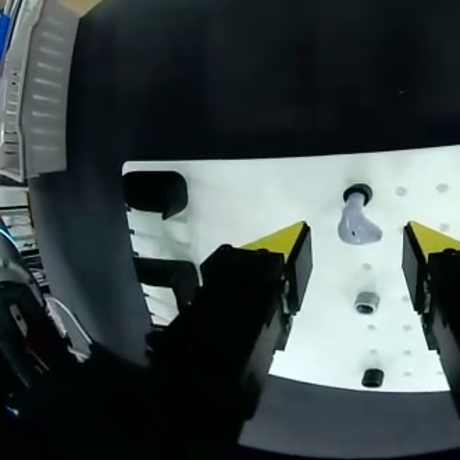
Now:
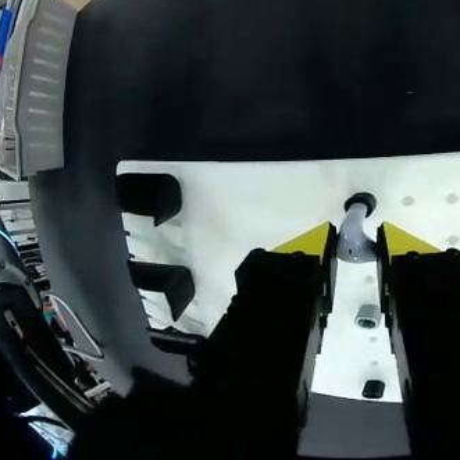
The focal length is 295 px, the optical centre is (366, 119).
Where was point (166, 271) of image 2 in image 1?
[170, 266]
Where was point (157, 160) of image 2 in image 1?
[164, 159]
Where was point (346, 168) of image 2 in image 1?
[344, 162]
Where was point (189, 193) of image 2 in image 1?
[195, 190]
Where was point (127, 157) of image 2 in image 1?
[132, 157]
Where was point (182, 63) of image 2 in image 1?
[187, 67]
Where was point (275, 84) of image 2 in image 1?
[277, 85]
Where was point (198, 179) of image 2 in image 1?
[203, 177]
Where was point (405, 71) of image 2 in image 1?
[397, 72]
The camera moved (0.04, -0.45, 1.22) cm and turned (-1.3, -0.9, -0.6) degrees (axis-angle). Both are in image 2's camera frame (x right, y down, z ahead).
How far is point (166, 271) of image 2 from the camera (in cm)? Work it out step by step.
In image 1: (170, 266)
Lens distortion: too large to triangulate
Estimated depth ≈ 13.6 cm
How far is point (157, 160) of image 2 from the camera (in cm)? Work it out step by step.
In image 1: (164, 159)
Lens distortion: too large to triangulate
Estimated depth ≈ 16.7 cm
